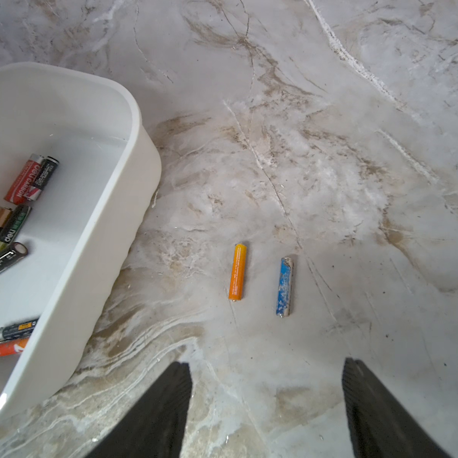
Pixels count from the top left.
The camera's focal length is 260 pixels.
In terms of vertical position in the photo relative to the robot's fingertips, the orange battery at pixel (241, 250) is further up.
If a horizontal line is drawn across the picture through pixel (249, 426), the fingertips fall above it.
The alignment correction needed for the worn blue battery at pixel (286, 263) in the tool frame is 1.4 cm to the right and 2.9 cm down.
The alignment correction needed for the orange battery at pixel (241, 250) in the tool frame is 2.4 cm to the left and 2.3 cm down.
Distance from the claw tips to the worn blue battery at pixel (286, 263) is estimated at 11.6 cm.
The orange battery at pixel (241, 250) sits 12.5 cm from the gripper's fingertips.
